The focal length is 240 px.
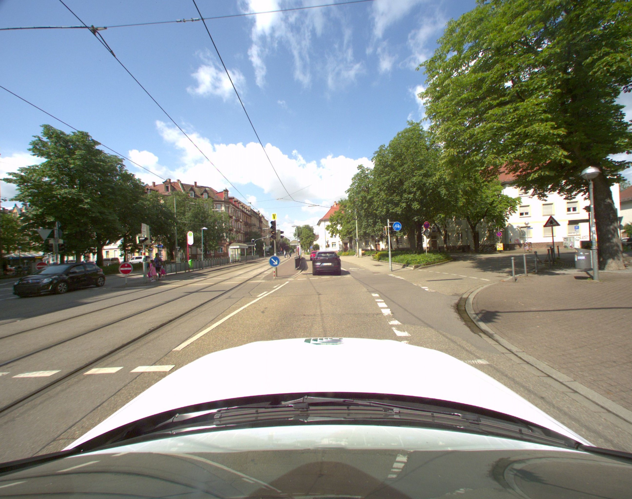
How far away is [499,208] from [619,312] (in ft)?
105

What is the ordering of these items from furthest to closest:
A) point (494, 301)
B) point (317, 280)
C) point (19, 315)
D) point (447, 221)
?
1. point (447, 221)
2. point (317, 280)
3. point (19, 315)
4. point (494, 301)

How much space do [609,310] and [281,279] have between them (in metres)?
11.3

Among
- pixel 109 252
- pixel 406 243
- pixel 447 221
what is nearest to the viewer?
pixel 447 221

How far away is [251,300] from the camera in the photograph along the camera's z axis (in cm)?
753

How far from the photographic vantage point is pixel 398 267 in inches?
715

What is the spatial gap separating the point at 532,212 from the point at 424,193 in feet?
81.6

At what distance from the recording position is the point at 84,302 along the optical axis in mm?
8729

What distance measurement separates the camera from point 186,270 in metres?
20.3

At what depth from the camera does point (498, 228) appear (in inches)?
1467

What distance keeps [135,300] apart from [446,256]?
2246 cm

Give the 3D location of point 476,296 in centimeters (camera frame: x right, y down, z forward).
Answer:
(463, 142, 703)

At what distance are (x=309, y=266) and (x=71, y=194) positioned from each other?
20639mm

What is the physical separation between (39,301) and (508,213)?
142 ft

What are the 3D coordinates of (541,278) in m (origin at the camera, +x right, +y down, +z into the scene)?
(8.62, 1.15, 9.20)

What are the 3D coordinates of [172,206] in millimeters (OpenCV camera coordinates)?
(-24585, -6843, 39358)

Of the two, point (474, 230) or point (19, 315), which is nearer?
point (19, 315)

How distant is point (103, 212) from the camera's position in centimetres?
2130

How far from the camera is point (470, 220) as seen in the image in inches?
1429

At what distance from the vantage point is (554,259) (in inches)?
586

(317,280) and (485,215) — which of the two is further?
(485,215)

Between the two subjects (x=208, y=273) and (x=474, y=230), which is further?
(x=474, y=230)

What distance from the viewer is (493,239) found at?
125ft
